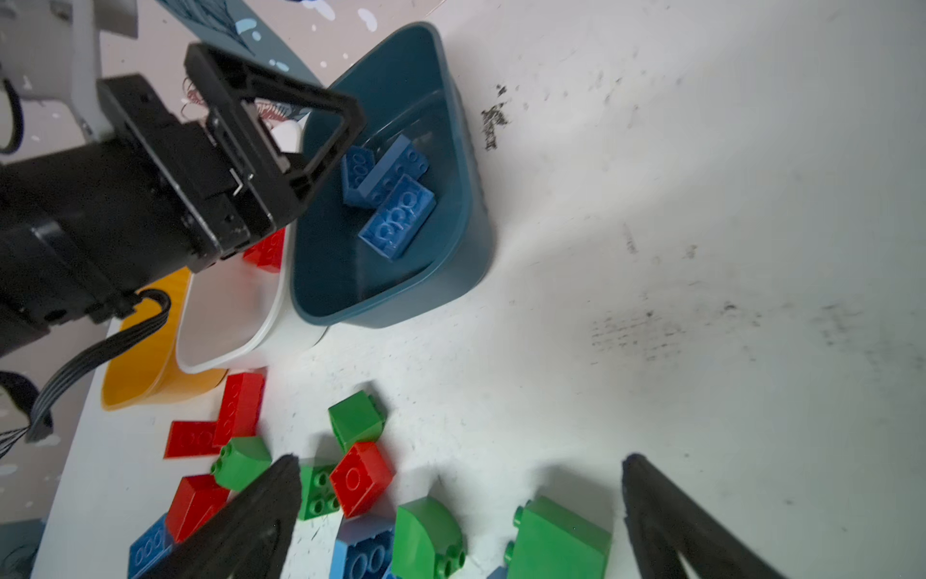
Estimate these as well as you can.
Viewing this photo on a small screen that starts at the top and scrolls down, which of the green lego @ column 429, row 553 or the long blue lego @ column 390, row 230 comes into view first? the long blue lego
Would the lens need a longer focus distance for the green lego @ column 429, row 553 than for the long blue lego @ column 390, row 230? no
If a banner gradually covered the image from the top down, which of the green lego @ column 429, row 553 or the long blue lego @ column 390, row 230 would be hidden first? the long blue lego
Which side of the long blue lego @ column 390, row 230 do I put my fingers on to slide it closer to the gripper, left or right, in the camera view? left
